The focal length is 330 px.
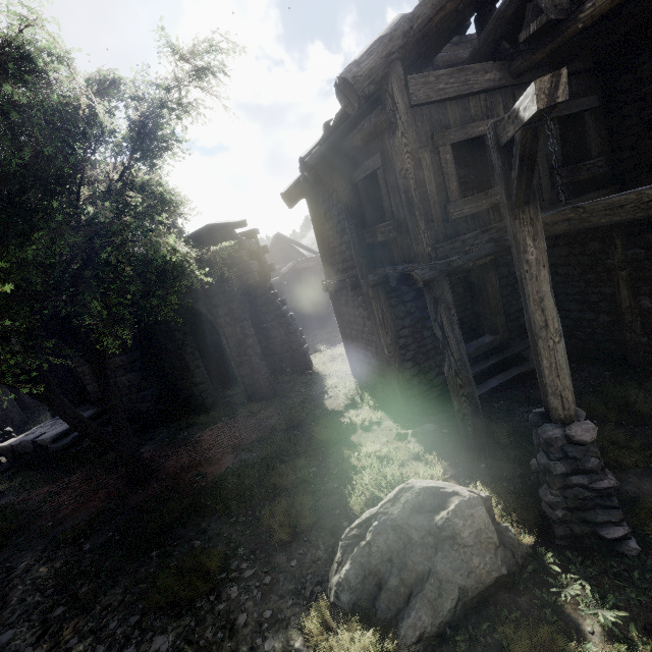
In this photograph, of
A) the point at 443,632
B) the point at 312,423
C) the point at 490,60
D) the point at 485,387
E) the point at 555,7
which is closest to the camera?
the point at 443,632

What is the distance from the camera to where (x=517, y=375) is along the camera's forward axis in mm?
8273

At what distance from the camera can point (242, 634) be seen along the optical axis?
13.3ft

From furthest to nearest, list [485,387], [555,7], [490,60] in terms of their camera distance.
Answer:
[485,387] → [490,60] → [555,7]

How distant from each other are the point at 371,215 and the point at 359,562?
20.1 feet

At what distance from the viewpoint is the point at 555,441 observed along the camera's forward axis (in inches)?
155

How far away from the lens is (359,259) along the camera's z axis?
25.2ft

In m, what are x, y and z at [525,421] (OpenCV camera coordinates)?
(4.02, 1.92, 6.58)

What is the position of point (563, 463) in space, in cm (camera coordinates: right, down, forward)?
(292, 168, 400)

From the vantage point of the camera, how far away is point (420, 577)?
3.69 m

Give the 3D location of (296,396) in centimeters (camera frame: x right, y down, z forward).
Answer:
(-106, 259, 1191)

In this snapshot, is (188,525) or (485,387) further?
(485,387)

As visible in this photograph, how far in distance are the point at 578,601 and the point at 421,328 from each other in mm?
5533

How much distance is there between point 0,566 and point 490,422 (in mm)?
10333

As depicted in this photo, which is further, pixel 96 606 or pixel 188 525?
pixel 188 525

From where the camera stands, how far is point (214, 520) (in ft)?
20.7

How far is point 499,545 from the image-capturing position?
3.70m

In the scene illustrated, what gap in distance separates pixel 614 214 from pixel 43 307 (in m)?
10.5

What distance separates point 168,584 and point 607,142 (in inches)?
439

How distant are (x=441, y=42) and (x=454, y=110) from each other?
3.59 meters

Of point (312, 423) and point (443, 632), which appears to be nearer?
point (443, 632)

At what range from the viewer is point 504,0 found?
5.31 metres

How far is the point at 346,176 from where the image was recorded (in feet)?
23.7
